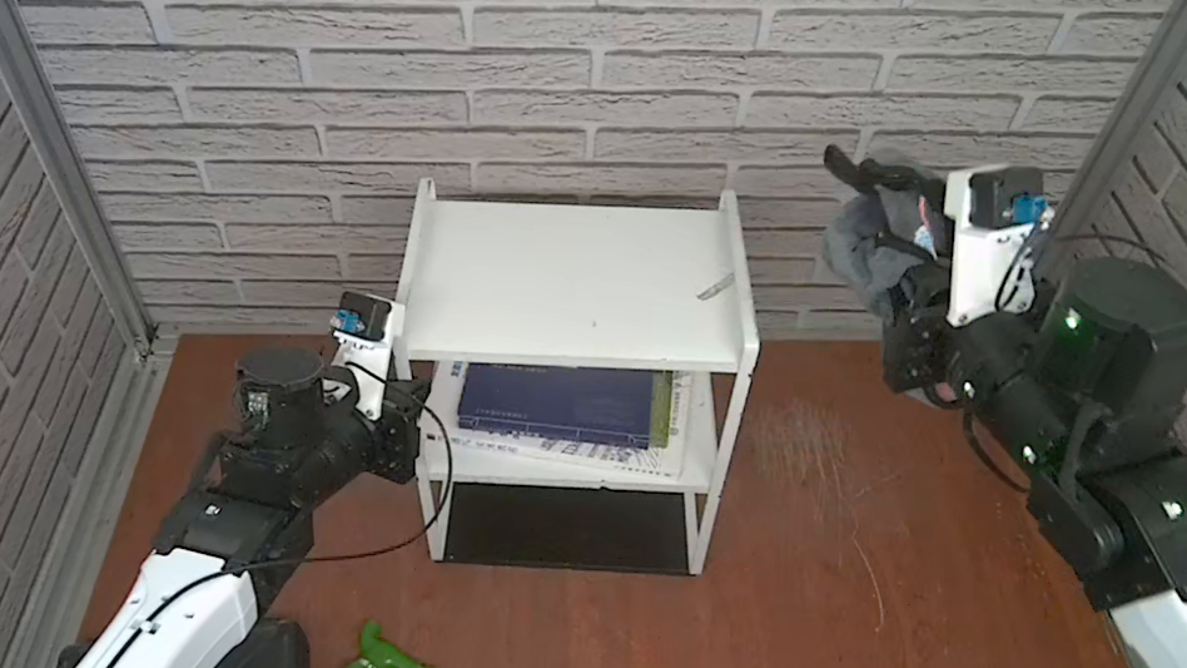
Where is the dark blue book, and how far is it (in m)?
(599, 405), 0.886 m
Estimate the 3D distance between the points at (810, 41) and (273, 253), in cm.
68.5
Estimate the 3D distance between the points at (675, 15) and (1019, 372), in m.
0.576
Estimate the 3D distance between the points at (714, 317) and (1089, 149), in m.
0.597
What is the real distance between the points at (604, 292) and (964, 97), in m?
0.526
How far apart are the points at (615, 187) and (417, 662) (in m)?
0.595
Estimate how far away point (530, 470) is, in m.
0.880
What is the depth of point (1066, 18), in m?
0.929
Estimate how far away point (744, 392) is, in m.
0.753
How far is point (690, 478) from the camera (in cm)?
87.0
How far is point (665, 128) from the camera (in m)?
1.031
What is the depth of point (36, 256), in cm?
102.2
